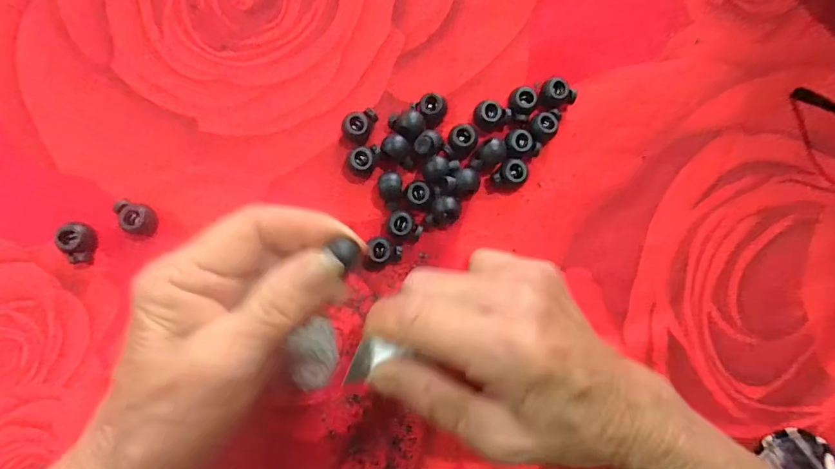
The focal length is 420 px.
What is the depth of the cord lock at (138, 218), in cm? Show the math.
Opposite edges: (117, 218), (158, 218)
True size: about 2.0 cm
Size in the image = 158 - 117 = 41 px
Distance = focal length * true size / size in the image = 420 * 2.0 / 41 = 20.5 cm
